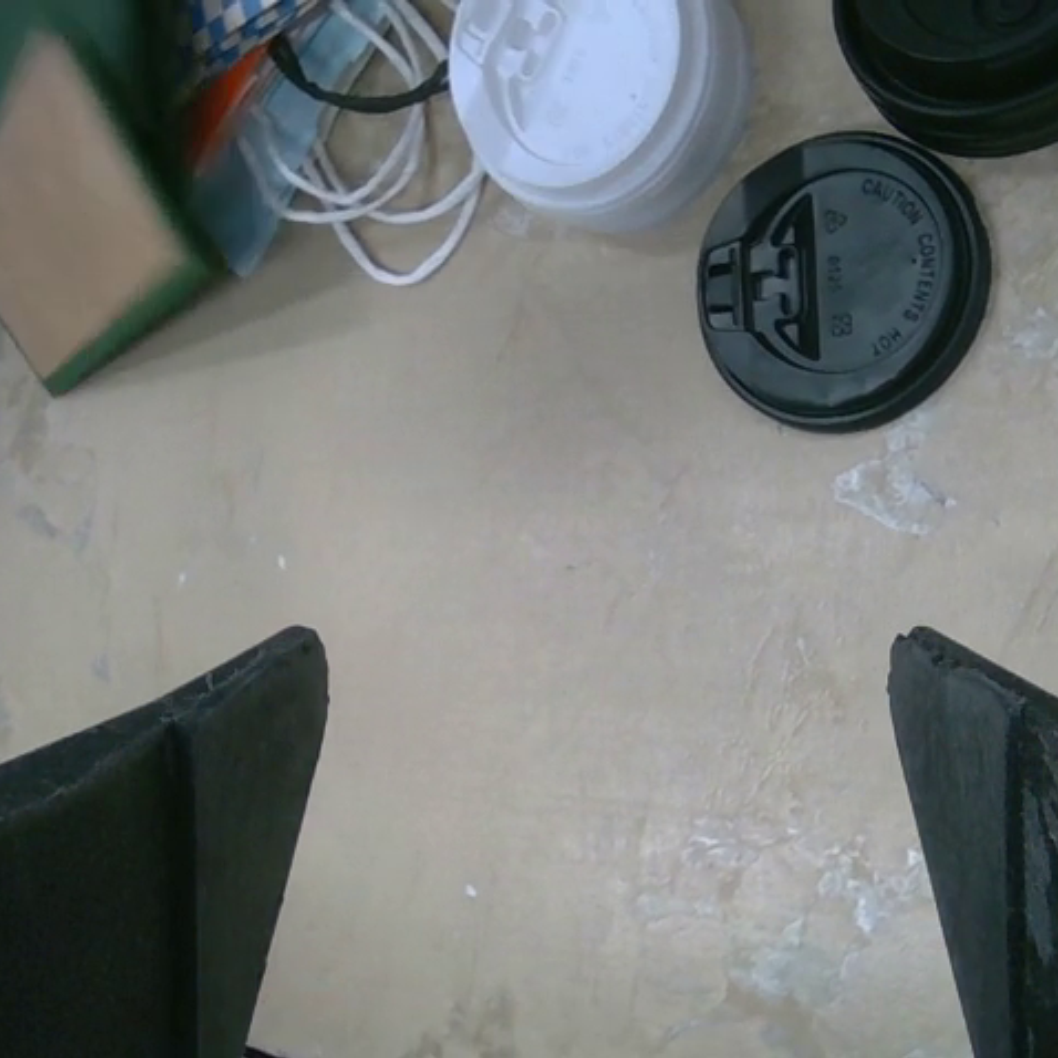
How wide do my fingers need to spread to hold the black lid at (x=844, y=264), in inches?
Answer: Roughly 3.4 inches
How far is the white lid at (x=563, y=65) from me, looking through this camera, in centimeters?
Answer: Roughly 29.3 centimeters
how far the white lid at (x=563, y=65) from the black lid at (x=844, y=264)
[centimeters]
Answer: Roughly 10.6 centimeters
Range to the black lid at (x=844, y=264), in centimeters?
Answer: Roughly 28.2 centimeters
